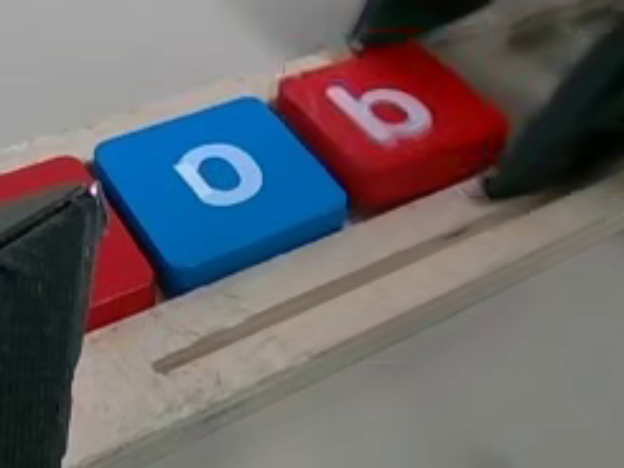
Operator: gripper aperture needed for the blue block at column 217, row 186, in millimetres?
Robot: 32 mm
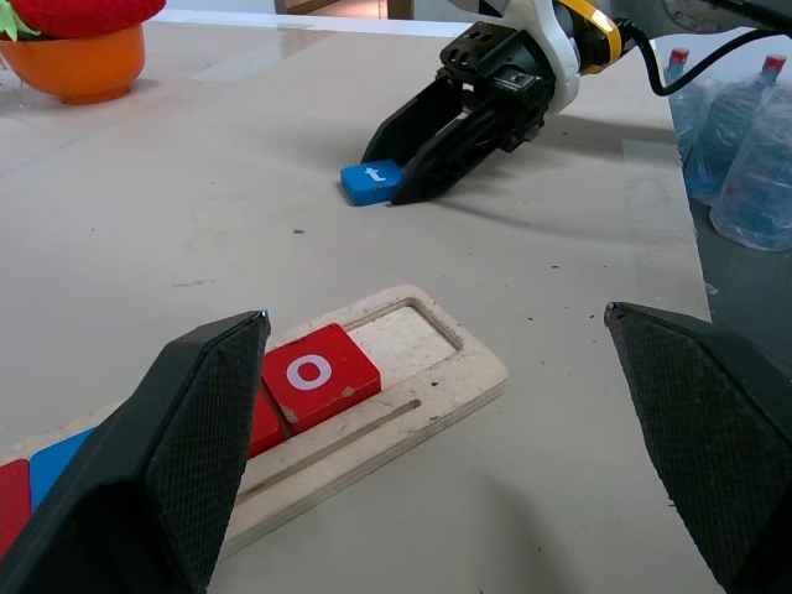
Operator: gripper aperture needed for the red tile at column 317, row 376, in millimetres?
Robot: 32 mm
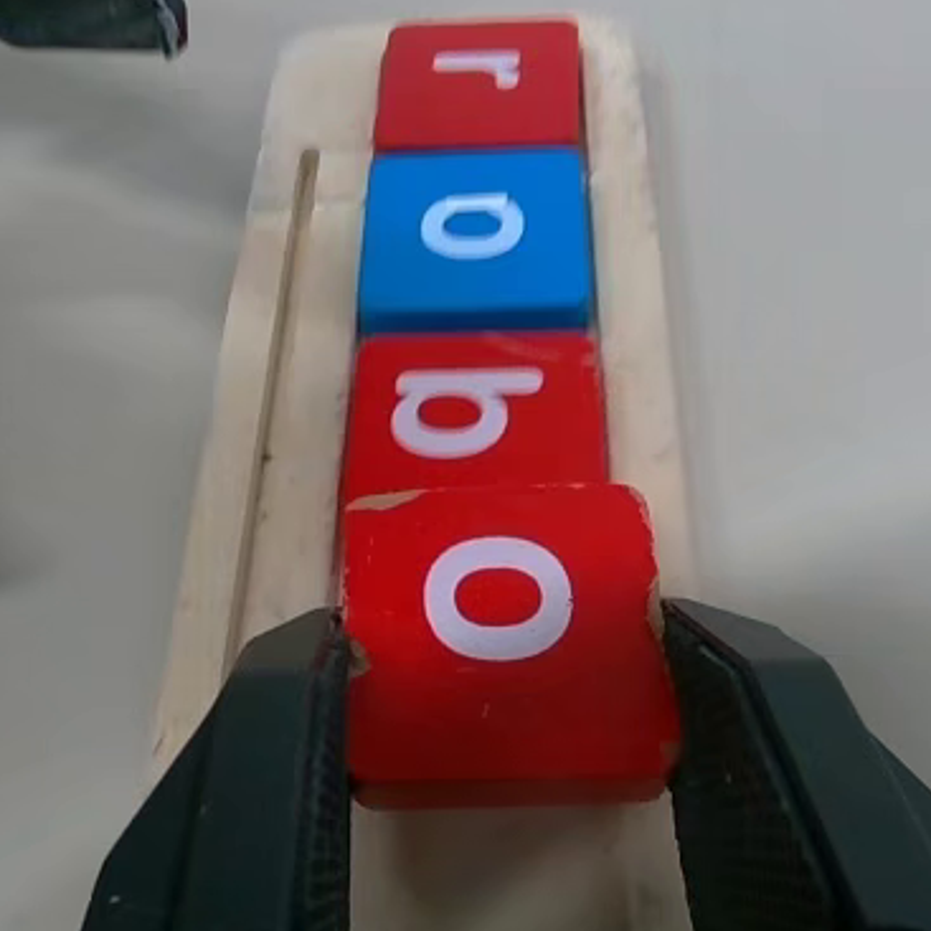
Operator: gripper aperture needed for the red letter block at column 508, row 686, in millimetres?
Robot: 28 mm
